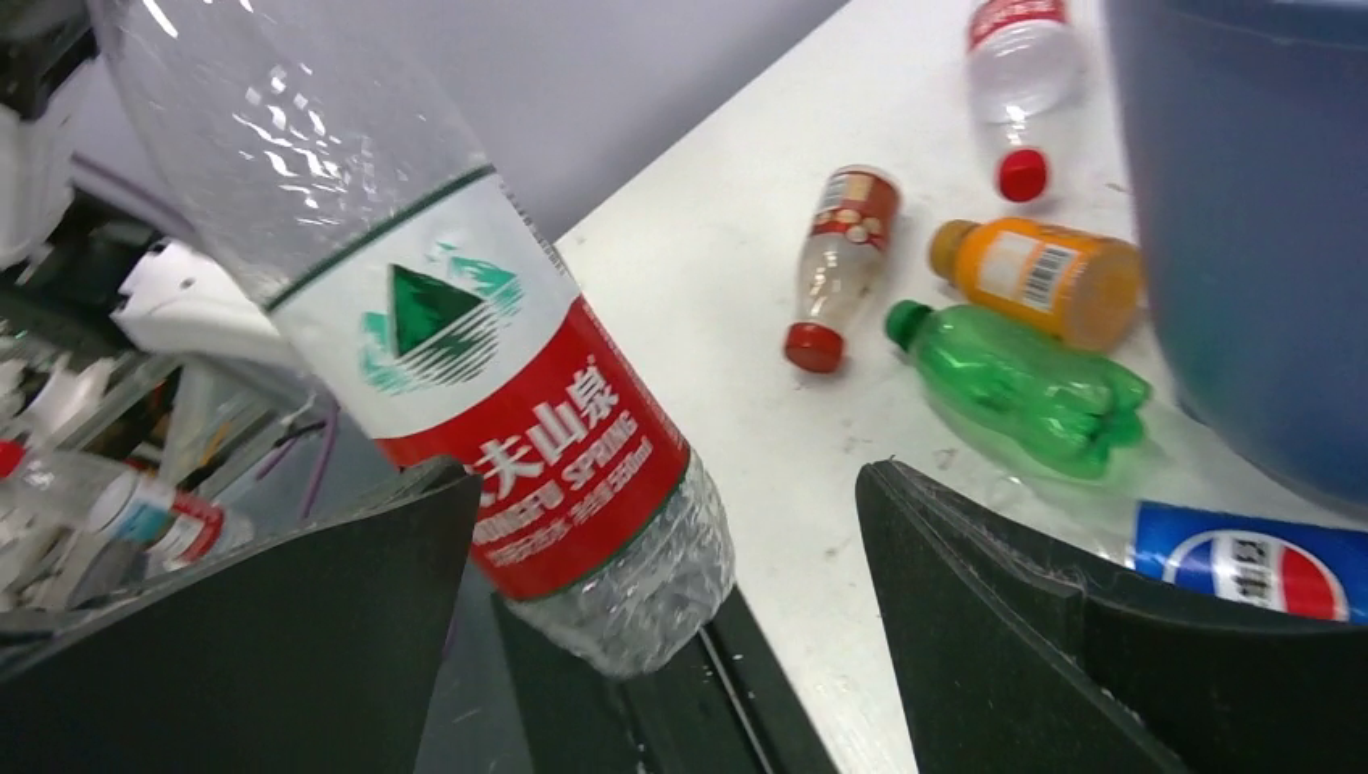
What is the Euclidean distance between the green bottle at (1047, 394) and the orange juice bottle at (1052, 274)? Reply in plain English.
Taking depth into account, the green bottle at (1047, 394) and the orange juice bottle at (1052, 274) are 6.9 centimeters apart.

how long the green bottle at (1047, 394) is? Reply in plain English.
End to end, the green bottle at (1047, 394) spans about 15.6 centimeters.

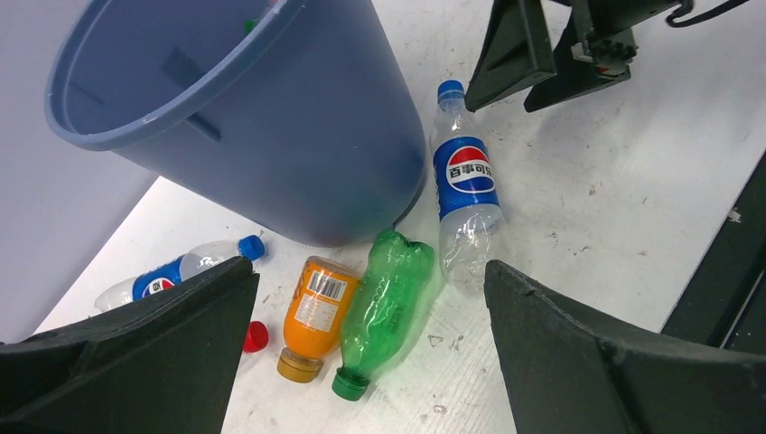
What is the Euclidean distance between the Pepsi bottle at (471, 240) and the green bottle at (397, 275)? Reply in plain English.
Taking depth into account, the Pepsi bottle at (471, 240) and the green bottle at (397, 275) are 7.4 centimeters apart.

